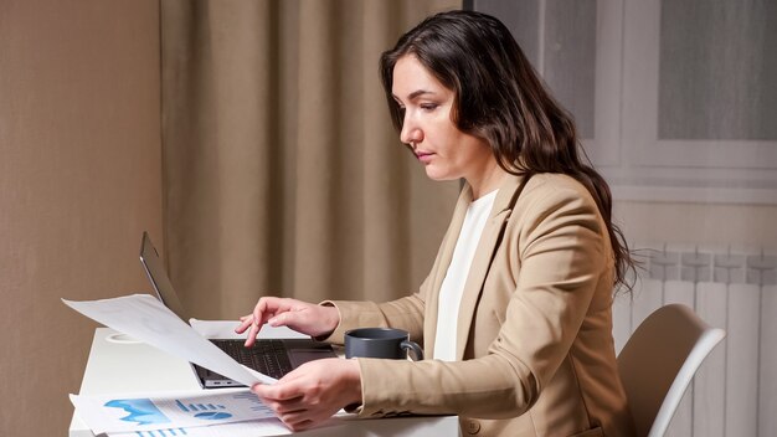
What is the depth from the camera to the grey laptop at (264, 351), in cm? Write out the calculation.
Edge pixels: (141, 235), (334, 355)
Real span across the line of sight ≈ 37.3 cm
Span in the image = √((334 − 141)² + (355 − 235)²) = 227 px
Focal length ≈ 1020 px
Distance = focal length × real span ÷ span in the image = 1020 × 37.3 ÷ 227 = 167.6 cm
